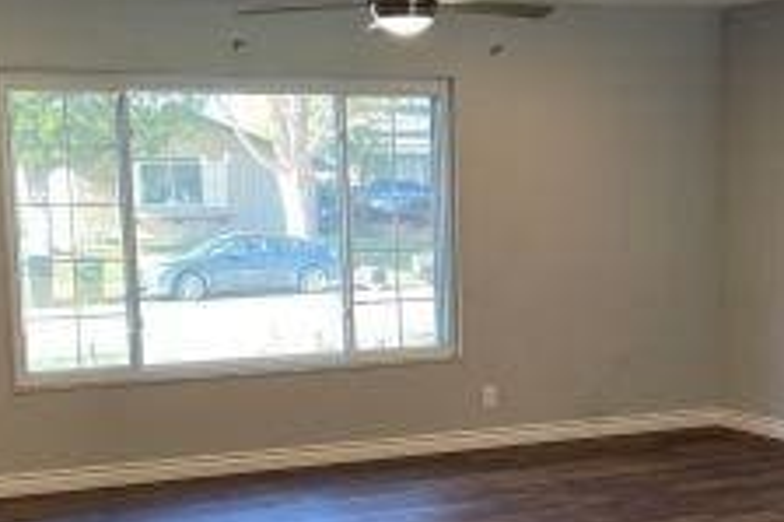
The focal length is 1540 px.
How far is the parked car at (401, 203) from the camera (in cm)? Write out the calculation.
Opposite edges: (359, 198), (435, 202)
Physical size ≈ 39.4 cm
Apparent size = √((435 − 359)² + (202 − 198)²) = 76 px
Distance = focal length × physical size ÷ apparent size = 1540 × 39.4 ÷ 76 = 798.4 cm
